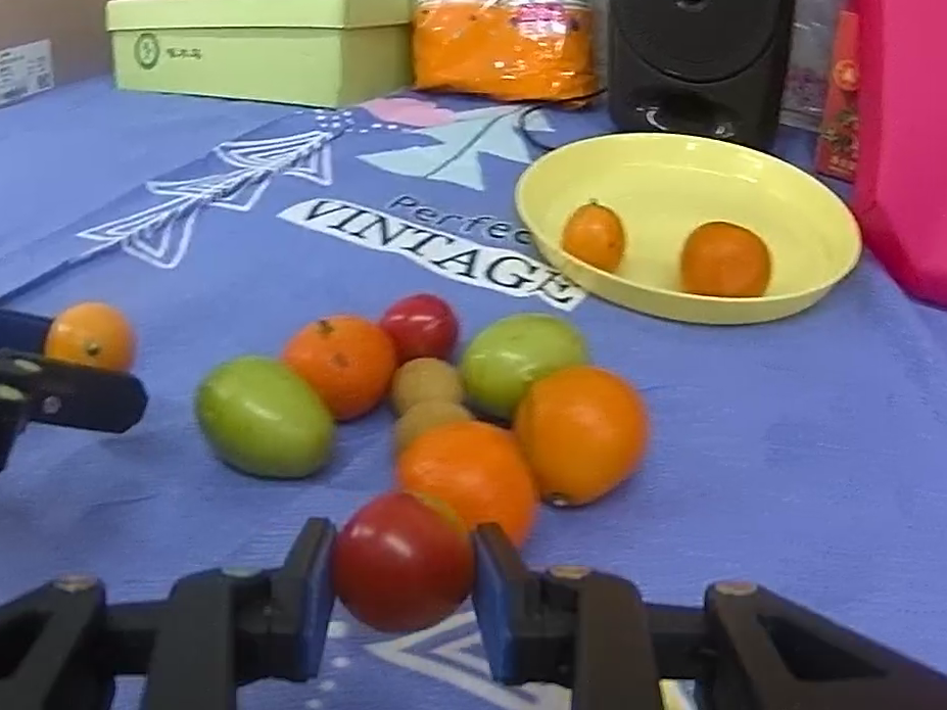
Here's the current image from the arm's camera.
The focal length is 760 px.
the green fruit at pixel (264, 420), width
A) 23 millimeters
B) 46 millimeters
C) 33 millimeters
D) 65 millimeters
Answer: B)
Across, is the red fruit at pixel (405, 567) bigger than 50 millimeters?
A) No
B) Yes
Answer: A)
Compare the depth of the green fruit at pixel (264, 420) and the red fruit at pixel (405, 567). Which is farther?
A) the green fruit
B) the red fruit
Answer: A)
